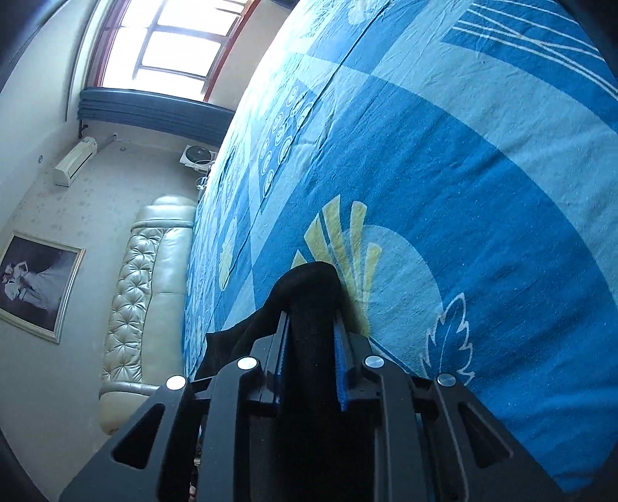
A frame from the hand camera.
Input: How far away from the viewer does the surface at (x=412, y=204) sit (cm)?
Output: It's 8.8 cm away.
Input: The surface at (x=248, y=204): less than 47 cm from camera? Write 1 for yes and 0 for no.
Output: 1
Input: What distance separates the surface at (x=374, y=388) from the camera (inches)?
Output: The depth is 2.6 in.
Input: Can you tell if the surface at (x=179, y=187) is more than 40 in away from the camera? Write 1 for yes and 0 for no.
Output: 1
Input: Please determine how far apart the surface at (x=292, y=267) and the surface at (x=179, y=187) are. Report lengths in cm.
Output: Somewhere around 264.2 cm.
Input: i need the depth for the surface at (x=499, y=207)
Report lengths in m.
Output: 0.056 m from the camera.
